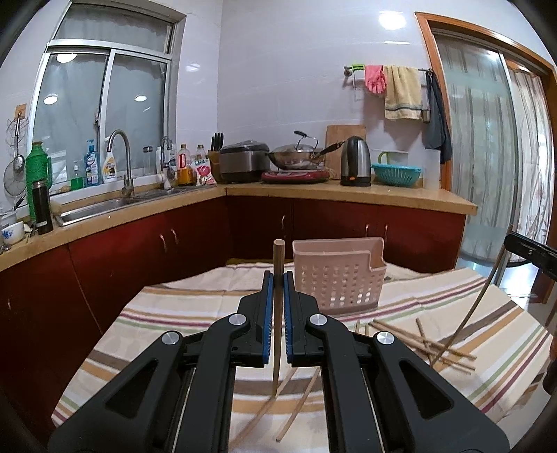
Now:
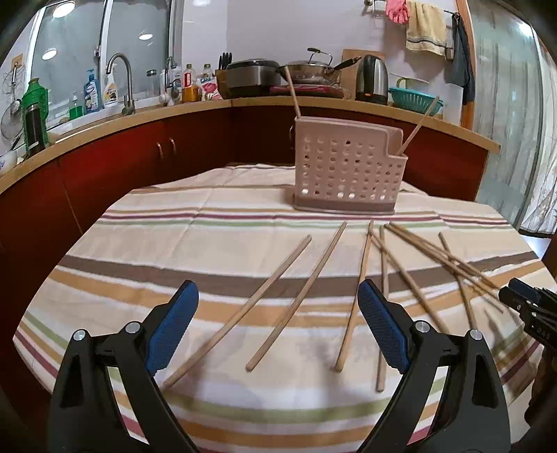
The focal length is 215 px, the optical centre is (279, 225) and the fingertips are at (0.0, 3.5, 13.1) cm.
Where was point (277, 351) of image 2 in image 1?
[295, 428]
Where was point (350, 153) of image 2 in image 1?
[339, 274]
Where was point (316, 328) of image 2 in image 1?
[320, 411]
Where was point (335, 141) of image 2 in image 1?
[326, 266]
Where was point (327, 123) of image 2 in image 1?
[320, 255]
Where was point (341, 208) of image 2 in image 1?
[333, 313]
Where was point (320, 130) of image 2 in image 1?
[314, 260]
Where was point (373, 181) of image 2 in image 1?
[359, 290]
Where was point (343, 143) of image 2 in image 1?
[333, 267]
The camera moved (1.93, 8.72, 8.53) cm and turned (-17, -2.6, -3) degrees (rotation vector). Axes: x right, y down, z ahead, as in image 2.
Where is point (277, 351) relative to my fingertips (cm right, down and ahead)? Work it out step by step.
Same point in image 1: (295, 428)
Lens distortion: too large to triangulate
Depth ≈ 15.8 cm
Right of the camera ≈ -0.1 cm
Down from the camera ≈ 10.5 cm
Offset = (right, down, depth) − fingertips = (-0.1, 10.5, 15.8) − (0.0, 3.5, 13.1) = (-0.1, 7.0, 2.7) cm
Would the fingertips close on that exact spot? no
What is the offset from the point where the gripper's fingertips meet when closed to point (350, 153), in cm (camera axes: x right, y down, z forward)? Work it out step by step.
Same point in image 1: (339, 274)
Lens distortion: too large to triangulate
Depth ≈ 28.8 cm
Right of the camera ≈ 10.3 cm
Down from the camera ≈ -10.4 cm
Offset = (right, down, depth) − fingertips = (10.3, -10.4, 28.8) − (0.0, 3.5, 13.1) = (10.3, -13.9, 15.7) cm
Would the fingertips close on that exact spot? no
